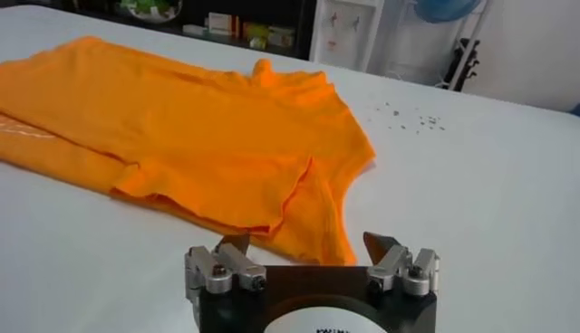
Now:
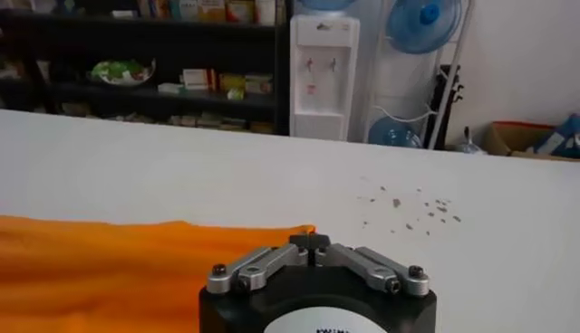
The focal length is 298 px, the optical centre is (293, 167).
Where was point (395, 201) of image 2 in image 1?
[395, 112]
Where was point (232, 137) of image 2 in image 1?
[264, 56]
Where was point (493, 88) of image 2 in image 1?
[508, 69]
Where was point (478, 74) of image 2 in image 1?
[495, 53]
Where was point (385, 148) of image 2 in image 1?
[394, 81]
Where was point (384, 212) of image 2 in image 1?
[385, 117]
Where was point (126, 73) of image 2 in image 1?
[154, 9]
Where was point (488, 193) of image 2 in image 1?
[472, 118]
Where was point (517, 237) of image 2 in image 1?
[484, 144]
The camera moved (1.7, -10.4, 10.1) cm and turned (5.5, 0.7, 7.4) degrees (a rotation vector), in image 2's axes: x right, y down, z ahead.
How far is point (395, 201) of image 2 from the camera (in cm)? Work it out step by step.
Same point in image 1: (395, 112)
Lens distortion: small
Corrected for the turn = (395, 112) rotated by (-5.5, -0.7, -7.4) degrees = (384, 129)
Parallax in y = 129 - 201 = -72 px
Pixels from centre = 129 - 167 = -38 px
Depth = (focal length × move down - pixels from centre × move ahead) / parallax = (298 × (-10.4) - (-38) × 10.1) / (-72) = (-3099.2 - (-383.8)) / (-72) = -2715.4 / (-72) = 37.7 cm
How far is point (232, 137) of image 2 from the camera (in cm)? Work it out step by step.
Same point in image 1: (264, 56)
Lens distortion: small
Corrected for the turn = (264, 56) rotated by (-5.5, -0.7, -7.4) degrees = (249, 92)
Parallax in y = 92 - 137 = -45 px
Pixels from centre = 92 - 167 = -75 px
Depth = (focal length × move down - pixels from centre × move ahead) / parallax = (298 × (-10.4) - (-75) × 10.1) / (-45) = (-3099.2 - (-757.5)) / (-45) = -2341.7 / (-45) = 52.0 cm
